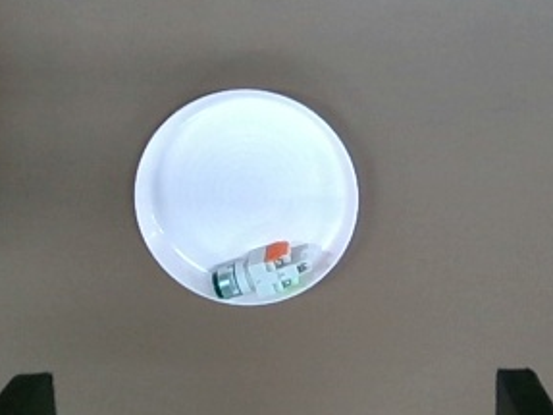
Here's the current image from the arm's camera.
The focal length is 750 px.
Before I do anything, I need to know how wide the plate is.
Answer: It's about 7.2 in across.
